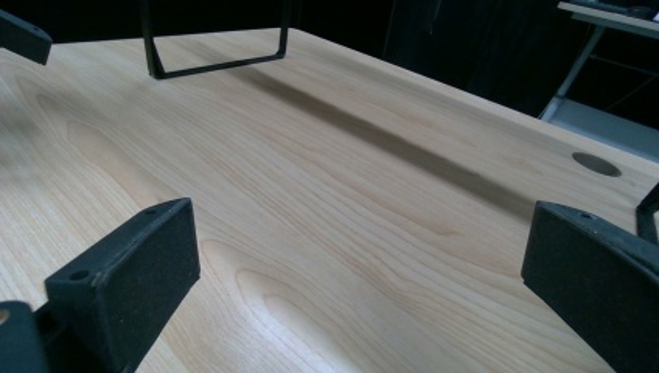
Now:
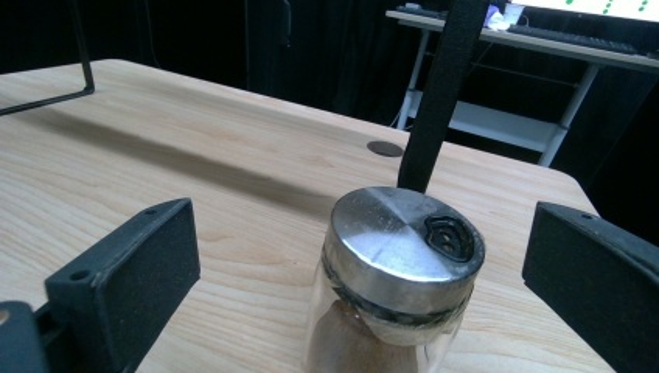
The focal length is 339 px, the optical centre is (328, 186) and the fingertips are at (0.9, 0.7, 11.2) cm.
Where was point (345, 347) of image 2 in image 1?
out of view
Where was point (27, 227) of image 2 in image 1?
[267, 181]
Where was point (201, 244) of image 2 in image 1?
[431, 236]
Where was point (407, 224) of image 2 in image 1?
out of view
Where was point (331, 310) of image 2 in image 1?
out of view
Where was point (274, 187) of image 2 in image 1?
[486, 186]
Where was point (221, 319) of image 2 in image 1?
[482, 330]
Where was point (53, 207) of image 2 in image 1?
[283, 165]
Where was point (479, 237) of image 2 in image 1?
out of view
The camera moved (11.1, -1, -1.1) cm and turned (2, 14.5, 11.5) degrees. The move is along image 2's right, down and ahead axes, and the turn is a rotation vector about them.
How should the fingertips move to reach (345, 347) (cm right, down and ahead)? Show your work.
Match in image 1: out of view, so can't triangulate
Depth by eye ≈ 12.3 cm
Right of the camera = (x − centre x) × depth ÷ focal length = (345 − 328) × 12.3 ÷ 339 = 0.6 cm
Down from the camera = (y − centre y) × depth ÷ focal length = (347 − 186) × 12.3 ÷ 339 = 5.8 cm
Offset = (right, down, depth) − fingertips = (0.6, 5.8, 12.3) − (0.9, 0.7, 11.2) = (-0.3, 5.1, 1.1) cm
Between the fingers? no
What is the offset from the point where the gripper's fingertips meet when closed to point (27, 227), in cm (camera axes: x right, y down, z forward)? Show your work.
Match in image 1: (267, 181)
Lens distortion: small
With the camera's turn undone = (267, 181) rotated by (-2, -14.5, -11.5) degrees = (174, 215)
Disparity in x = 174 − 27 = 147 px
Pixels from centre = 174 − 328 = -154 px
Depth = (focal length × move right − pixels from centre × move ahead) ÷ disparity = (339 × 11.1 − (-154) × (-1.1)) ÷ 147 = (3762.9 − 169.4) ÷ 147 = 3593.5 ÷ 147 = 24.4 cm
Right of the camera ≈ -21.9 cm
Down from the camera ≈ 3.0 cm
Offset = (right, down, depth) − fingertips = (-21.9, 3.0, 24.4) − (0.9, 0.7, 11.2) = (-22.8, 2.3, 13.2) cm
Between the fingers? no
